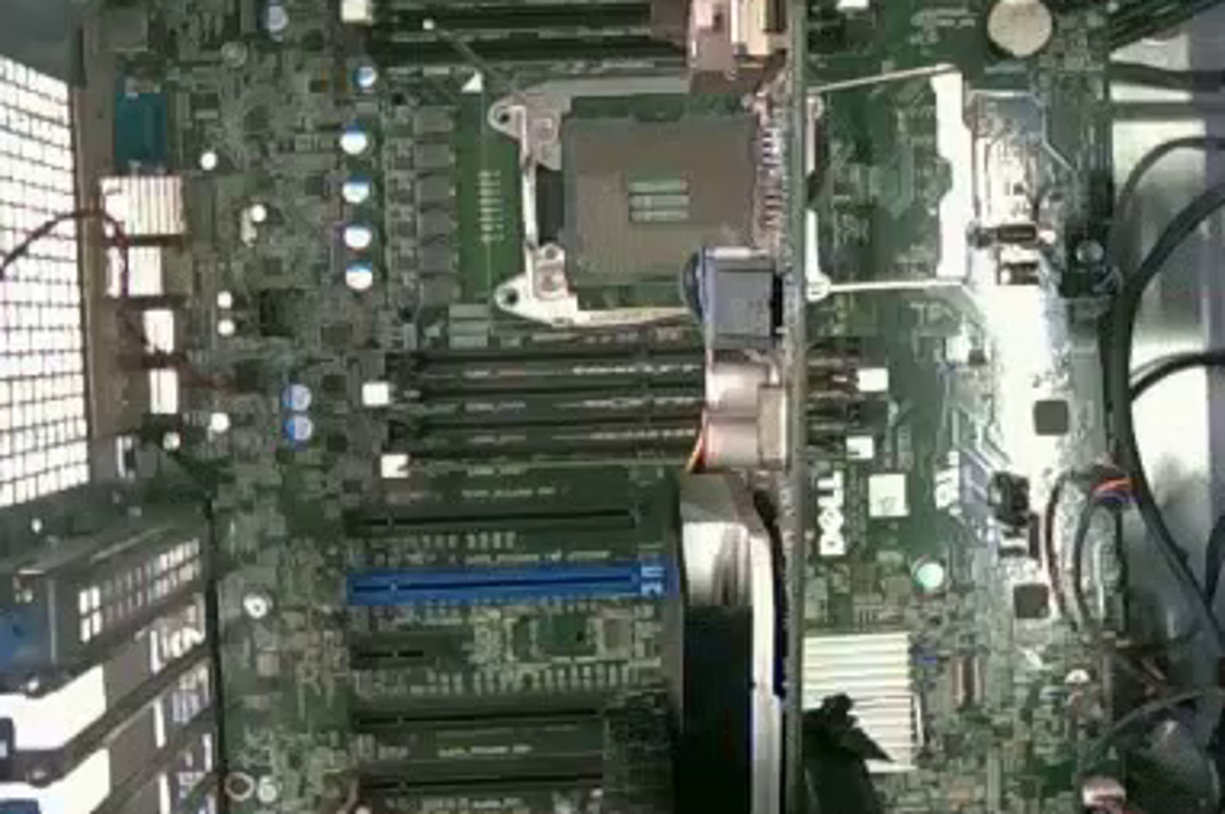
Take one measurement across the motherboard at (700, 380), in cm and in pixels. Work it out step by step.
Real span ≈ 28.6 cm
Edge pixels: (148, 405), (1087, 363)
Apparent span = sqrt((1087 - 148)^2 + (405 - 363)^2) = 940 px
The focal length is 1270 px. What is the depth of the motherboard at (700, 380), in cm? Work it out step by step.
Depth = focal length * real span / apparent span = 1270 * 28.6 / 940 = 38.6 cm
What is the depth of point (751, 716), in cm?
13.6
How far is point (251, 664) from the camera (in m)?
0.393
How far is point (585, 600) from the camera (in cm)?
39.3
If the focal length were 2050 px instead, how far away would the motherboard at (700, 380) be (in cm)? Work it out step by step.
Depth = focal length * real span / apparent span = 2050 * 28.6 / 940 = 62.4 cm
